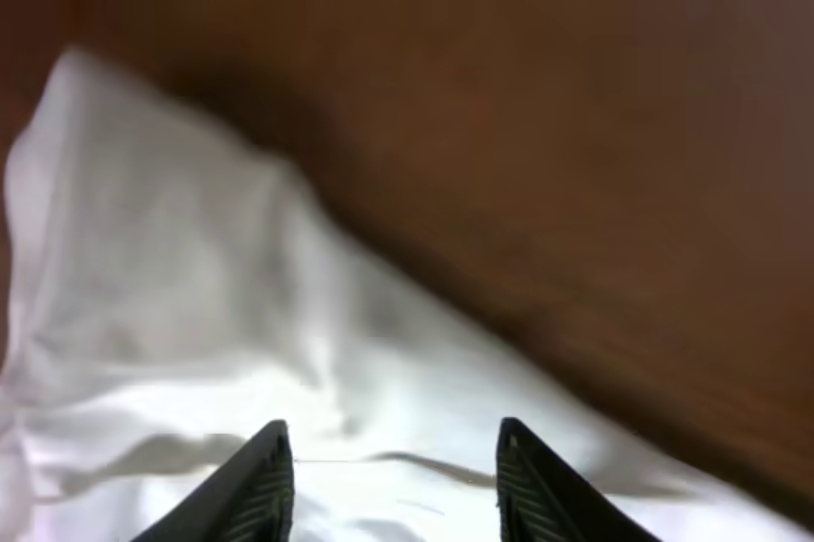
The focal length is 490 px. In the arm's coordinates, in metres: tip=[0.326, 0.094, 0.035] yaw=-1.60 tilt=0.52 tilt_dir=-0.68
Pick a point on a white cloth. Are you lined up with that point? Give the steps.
White cloth: pixel (210, 318)
Going straight down, the gripper lands at: (341, 382)
Error right in the picture ≈ -0.035 m
Error up in the picture ≈ 0.020 m
Picture right, in the arm's axes = (cos(yaw), sin(yaw)) = (cos(-1.60), sin(-1.60)) = (-0.029, -1.000)
Picture up, in the arm's axes = (-sin(yaw), cos(yaw)) = (1.000, -0.029)
Move = error right * picture right + error up * picture up = -0.035 * (-0.029, -1.000) + 0.020 * (1.000, -0.029) = (0.021, 0.034) m
Target = tip + move = (0.326, 0.094) + (0.021, 0.034) = (0.347, 0.128) m
Distance to move = sqrt(0.021^2 + 0.034^2) = 0.040 m
Lined up (within 0.02 m)? 0.040 >= 0.02, so no
